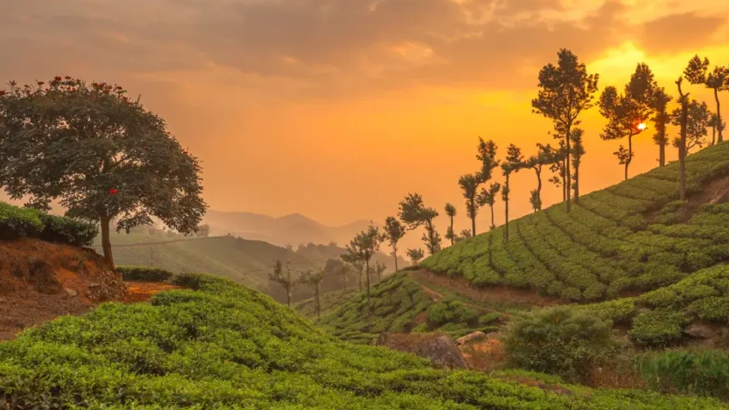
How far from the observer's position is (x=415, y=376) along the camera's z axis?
13.3m

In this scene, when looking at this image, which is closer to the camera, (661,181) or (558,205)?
(661,181)

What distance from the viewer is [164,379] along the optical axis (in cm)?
939

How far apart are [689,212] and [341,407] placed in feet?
136

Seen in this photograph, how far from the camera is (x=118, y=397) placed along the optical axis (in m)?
7.82

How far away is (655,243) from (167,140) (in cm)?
3596

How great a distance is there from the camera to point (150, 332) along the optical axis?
13264 mm

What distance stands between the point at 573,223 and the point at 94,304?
156 ft

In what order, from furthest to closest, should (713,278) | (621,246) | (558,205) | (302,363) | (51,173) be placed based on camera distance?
(558,205), (621,246), (713,278), (51,173), (302,363)

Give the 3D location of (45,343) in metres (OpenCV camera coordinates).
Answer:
(-7.52, 3.27, 10.45)

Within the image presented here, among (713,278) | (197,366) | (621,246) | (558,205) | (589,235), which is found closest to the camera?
(197,366)

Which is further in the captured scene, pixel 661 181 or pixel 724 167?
pixel 661 181

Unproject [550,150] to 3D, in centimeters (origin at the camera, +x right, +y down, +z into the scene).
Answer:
(2802, -809, 6578)

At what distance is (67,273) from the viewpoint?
18446 millimetres

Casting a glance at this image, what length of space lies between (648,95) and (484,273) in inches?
1659

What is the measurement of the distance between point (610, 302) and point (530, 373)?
14.7 metres

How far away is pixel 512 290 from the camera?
140 ft

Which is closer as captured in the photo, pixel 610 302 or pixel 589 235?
pixel 610 302

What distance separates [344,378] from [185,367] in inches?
175

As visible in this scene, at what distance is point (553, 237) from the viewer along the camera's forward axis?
4890 cm

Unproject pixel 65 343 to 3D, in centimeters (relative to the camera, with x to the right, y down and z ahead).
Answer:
(-756, 350, 1119)

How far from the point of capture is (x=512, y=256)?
49.0 m

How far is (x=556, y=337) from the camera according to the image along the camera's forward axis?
19097mm
